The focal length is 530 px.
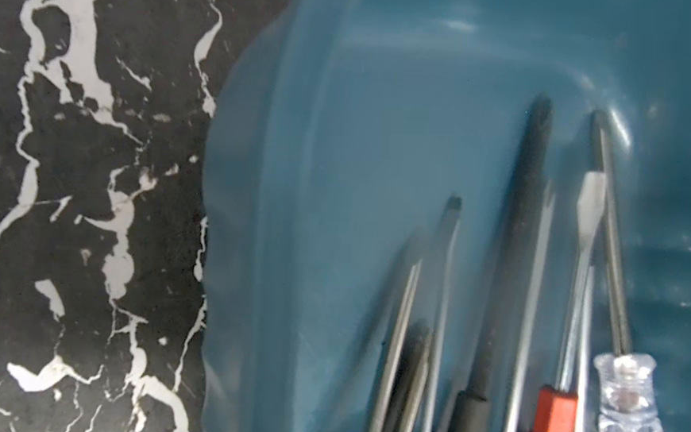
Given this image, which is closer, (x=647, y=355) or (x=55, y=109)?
(x=55, y=109)

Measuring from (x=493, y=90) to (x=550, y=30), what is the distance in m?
0.02

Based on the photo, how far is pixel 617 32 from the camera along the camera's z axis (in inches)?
6.37

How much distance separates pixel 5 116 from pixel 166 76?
4.4 centimetres

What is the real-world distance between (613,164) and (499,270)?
48mm

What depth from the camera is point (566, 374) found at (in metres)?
0.17

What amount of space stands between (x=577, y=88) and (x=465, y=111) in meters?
0.04

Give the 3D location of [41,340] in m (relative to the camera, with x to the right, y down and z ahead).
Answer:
(-0.084, 0.032, 0.134)

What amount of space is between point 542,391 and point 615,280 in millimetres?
38

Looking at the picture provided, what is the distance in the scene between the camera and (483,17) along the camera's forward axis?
0.15 metres

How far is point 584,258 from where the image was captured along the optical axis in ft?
0.56

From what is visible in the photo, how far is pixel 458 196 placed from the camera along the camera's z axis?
16.0 cm

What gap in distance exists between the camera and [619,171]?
0.18 meters

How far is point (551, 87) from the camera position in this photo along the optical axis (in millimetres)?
169

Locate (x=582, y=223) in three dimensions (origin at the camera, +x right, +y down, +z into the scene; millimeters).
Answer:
(69, 3, 173)

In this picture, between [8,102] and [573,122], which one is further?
[573,122]

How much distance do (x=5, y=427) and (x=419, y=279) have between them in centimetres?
12.2

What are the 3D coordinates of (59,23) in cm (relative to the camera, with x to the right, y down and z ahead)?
(-7.8, -4.9, 13.9)

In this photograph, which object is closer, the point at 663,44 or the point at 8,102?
the point at 8,102

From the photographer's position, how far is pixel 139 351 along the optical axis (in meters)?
0.14

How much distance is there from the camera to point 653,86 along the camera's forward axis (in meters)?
0.17
